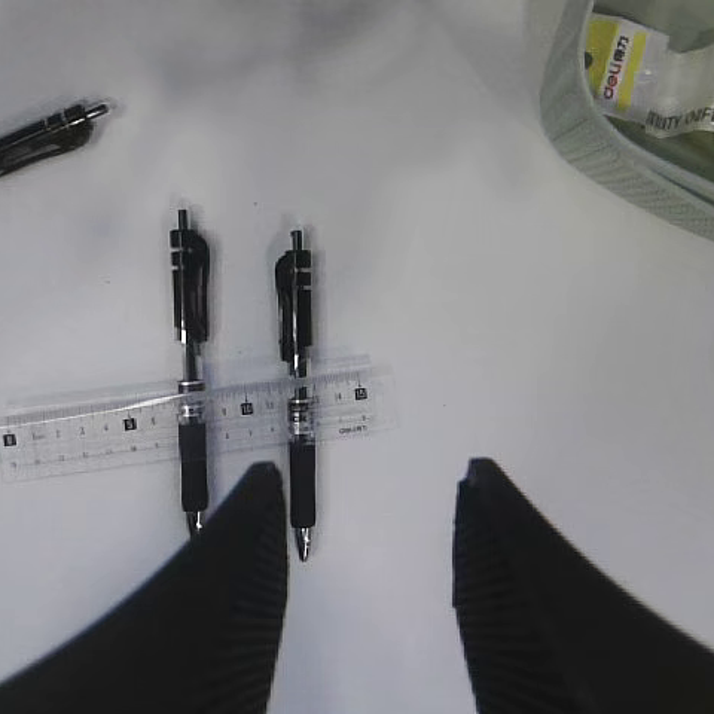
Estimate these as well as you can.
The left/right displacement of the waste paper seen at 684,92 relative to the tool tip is 14.3 cm right.
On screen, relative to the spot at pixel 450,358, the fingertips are lower.
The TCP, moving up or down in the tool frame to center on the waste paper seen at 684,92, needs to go 3.4 cm up.
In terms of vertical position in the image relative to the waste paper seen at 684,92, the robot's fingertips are further down.
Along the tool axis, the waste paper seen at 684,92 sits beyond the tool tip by 23.2 cm.
